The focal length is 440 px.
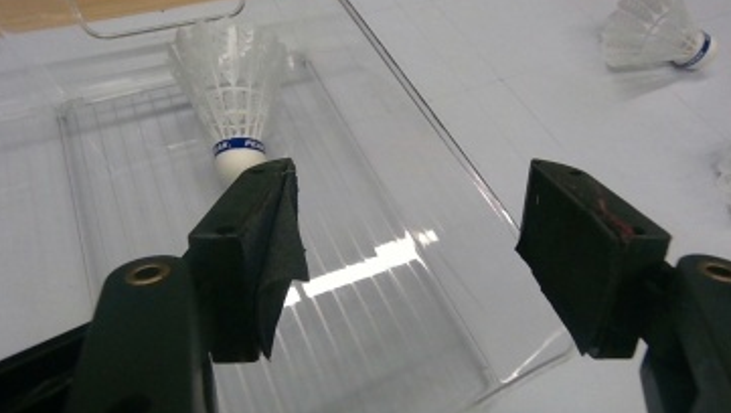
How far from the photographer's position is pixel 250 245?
8.1cm

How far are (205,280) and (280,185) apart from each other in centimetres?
3.0

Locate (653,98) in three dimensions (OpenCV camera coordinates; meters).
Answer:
(0.213, -0.080, 0.315)

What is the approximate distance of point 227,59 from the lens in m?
0.23

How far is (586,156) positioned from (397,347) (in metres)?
0.18

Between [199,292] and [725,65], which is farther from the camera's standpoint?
[725,65]

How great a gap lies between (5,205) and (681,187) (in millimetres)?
386

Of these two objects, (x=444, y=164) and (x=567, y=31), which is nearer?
(x=444, y=164)

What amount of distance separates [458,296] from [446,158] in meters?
0.09

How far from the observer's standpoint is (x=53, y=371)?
0.219 ft

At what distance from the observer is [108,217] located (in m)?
0.23

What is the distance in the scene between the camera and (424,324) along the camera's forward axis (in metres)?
0.21

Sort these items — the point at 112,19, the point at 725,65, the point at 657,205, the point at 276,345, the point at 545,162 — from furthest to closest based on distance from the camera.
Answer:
the point at 725,65, the point at 112,19, the point at 657,205, the point at 276,345, the point at 545,162

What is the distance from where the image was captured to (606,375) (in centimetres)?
20.0

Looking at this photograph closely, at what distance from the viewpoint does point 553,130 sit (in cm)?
28.9

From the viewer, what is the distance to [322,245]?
0.23 metres

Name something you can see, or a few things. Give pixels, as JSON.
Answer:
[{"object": "clear plastic tray", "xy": [436, 229]}]

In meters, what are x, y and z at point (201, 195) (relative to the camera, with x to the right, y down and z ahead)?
(-0.088, -0.006, 0.242)
